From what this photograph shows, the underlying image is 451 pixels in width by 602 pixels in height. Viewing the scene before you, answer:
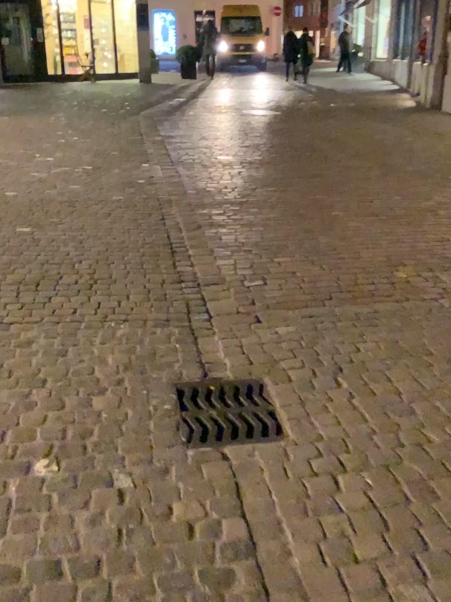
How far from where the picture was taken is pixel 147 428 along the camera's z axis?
2544 millimetres

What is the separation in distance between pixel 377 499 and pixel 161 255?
8.91 feet

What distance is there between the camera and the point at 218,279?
13.6ft

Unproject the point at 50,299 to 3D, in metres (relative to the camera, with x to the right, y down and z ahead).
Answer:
(-0.91, 0.00, 3.78)

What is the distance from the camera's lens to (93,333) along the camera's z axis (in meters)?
3.36

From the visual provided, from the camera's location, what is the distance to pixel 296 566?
1.86 meters

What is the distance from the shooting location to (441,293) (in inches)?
153

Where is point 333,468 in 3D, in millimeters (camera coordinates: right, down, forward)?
(351, 545, 2294)

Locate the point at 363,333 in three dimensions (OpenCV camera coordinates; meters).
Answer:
(0.66, 0.15, 3.37)

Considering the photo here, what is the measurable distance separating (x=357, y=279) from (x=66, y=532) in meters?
2.57

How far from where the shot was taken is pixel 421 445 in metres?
2.41

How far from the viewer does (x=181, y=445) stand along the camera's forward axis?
2451 millimetres

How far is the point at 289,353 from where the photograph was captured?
3.18 m

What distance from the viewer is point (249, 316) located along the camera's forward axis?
11.8 ft

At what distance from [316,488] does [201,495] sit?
0.36 meters
